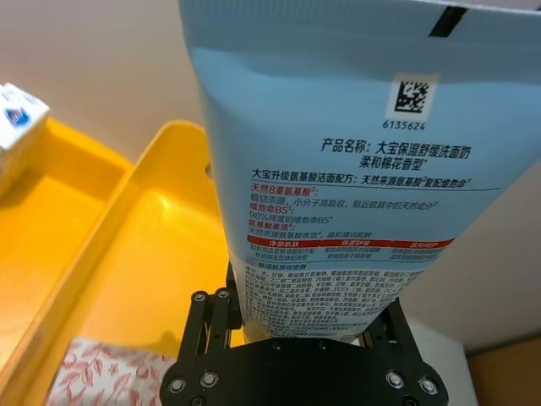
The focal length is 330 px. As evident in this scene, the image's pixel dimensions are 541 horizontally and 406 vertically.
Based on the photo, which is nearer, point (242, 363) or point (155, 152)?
point (242, 363)

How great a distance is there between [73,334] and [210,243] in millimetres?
179

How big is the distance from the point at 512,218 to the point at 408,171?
0.404 m

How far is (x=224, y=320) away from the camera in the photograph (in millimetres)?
138

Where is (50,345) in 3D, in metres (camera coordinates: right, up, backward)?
(-0.175, -0.113, -0.260)

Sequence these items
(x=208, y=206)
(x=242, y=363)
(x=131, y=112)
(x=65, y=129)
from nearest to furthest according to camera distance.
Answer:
(x=242, y=363) → (x=65, y=129) → (x=131, y=112) → (x=208, y=206)

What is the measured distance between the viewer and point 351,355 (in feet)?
0.382

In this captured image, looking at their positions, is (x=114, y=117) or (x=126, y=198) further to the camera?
(x=114, y=117)

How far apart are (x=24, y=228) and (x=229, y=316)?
10.82 inches

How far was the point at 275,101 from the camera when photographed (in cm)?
5.3

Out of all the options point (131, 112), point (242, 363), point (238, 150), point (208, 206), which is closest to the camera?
point (238, 150)

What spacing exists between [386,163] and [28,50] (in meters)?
0.387

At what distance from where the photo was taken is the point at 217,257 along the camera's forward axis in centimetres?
41.8

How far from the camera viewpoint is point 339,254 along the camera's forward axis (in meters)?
0.082

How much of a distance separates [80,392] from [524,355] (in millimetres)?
642

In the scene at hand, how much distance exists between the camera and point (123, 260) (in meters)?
0.348

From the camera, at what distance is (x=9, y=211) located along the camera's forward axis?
1.018 ft

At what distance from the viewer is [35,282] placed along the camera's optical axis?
29.1 cm

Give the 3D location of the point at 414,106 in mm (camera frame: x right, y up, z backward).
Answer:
(23, 16, -53)

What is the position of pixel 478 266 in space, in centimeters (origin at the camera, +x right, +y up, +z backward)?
(27.9, -8.6, -44.7)

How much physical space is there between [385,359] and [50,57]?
38.0 cm

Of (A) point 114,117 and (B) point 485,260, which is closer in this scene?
(A) point 114,117

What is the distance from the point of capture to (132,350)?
0.886 ft
